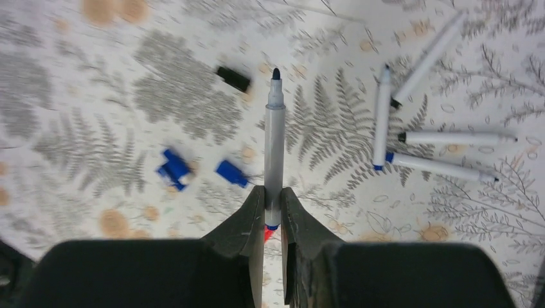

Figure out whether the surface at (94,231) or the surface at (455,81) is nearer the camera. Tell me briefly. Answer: The surface at (455,81) sits closer.
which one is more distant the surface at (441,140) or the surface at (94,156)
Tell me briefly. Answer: The surface at (94,156) is the farther one.
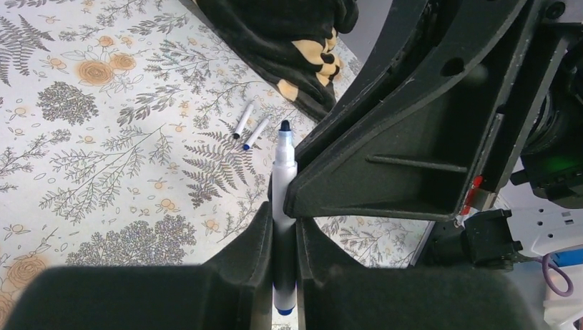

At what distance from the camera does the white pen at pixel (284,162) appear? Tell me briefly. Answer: Approximately 10.8 centimetres.
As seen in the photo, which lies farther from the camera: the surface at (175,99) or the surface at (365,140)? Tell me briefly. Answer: the surface at (175,99)
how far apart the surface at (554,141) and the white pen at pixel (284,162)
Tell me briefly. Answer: About 18.6 centimetres apart.
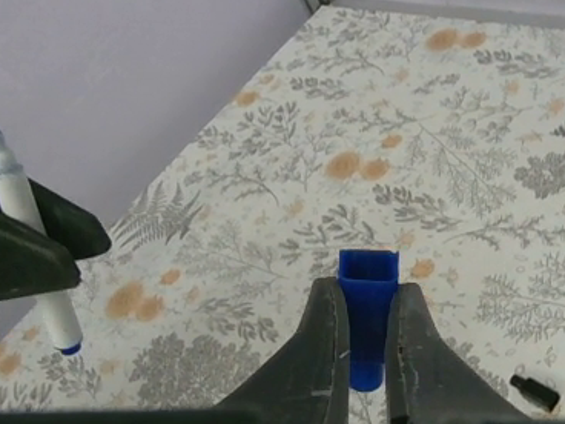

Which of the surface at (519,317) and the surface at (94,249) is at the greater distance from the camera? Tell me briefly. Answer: My answer is the surface at (519,317).
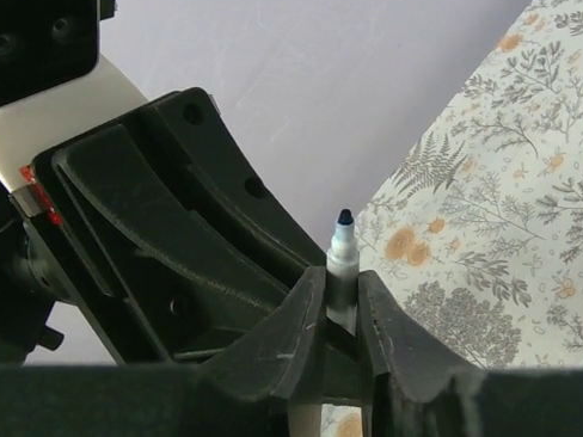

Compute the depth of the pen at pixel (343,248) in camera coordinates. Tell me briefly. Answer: 13.4 centimetres, roughly.
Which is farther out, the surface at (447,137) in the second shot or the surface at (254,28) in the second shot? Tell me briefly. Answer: The more distant is the surface at (254,28) in the second shot.
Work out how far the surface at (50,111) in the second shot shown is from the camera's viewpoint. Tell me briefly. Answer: It's 35.7 centimetres away.
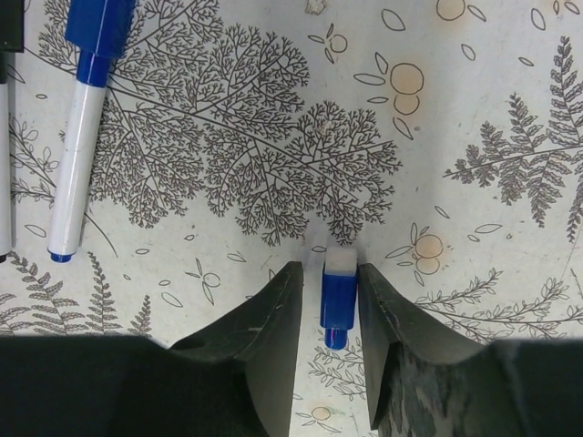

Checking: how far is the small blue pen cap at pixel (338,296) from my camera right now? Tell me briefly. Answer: Estimated at 14.4 centimetres.
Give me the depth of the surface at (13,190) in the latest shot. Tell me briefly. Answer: Depth: 16.3 centimetres.
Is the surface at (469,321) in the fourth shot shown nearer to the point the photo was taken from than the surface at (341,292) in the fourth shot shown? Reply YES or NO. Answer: NO.
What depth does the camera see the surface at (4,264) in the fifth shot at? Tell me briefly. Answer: Maybe 17.6 centimetres.
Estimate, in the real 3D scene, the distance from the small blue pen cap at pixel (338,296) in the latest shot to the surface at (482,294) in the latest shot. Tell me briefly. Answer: The distance is about 5.6 centimetres.
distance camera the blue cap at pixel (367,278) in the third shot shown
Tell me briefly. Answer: About 13.9 centimetres.
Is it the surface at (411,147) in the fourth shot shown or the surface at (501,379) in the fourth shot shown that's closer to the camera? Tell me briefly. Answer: the surface at (501,379) in the fourth shot shown
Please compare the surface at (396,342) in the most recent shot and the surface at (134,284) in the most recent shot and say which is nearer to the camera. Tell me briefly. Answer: The surface at (396,342) in the most recent shot is in front.
